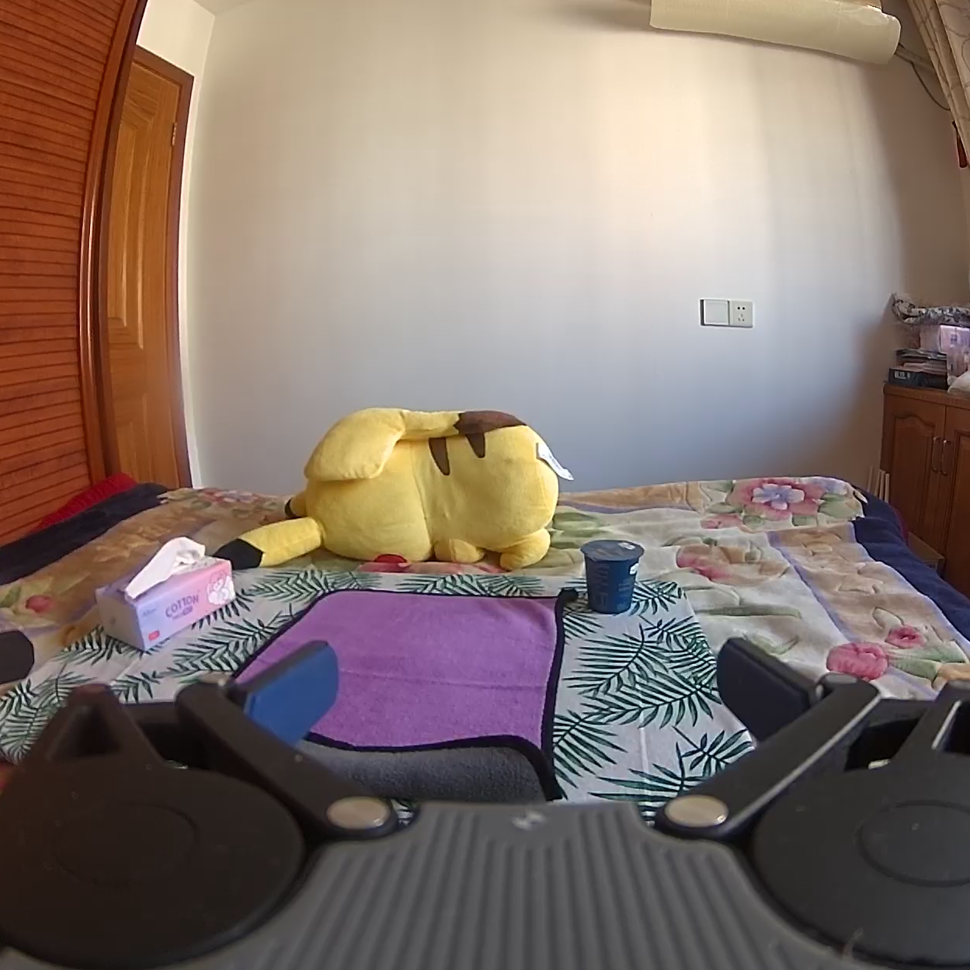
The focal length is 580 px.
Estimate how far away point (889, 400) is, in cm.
162.4
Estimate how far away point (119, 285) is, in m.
1.42
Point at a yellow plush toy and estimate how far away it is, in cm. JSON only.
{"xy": [447, 485], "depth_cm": 80.9}
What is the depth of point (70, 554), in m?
0.69
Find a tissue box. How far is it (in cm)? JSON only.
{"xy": [140, 622], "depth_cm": 47.9}
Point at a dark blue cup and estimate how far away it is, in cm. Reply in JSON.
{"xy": [611, 562], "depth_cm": 59.3}
